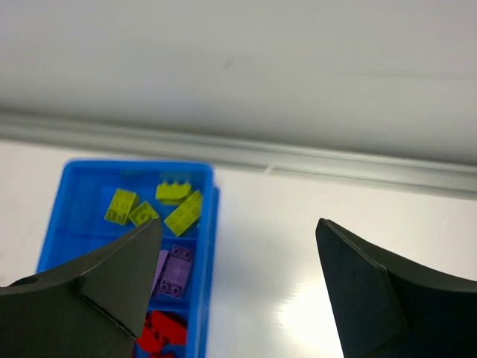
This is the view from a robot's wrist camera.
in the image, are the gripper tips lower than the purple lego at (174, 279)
no
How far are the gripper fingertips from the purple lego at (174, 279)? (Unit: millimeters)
267 mm
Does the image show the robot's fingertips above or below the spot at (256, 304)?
above
